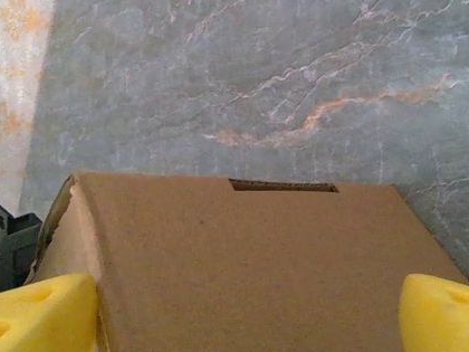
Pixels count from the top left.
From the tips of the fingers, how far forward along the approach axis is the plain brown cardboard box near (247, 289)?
about 1.3 centimeters
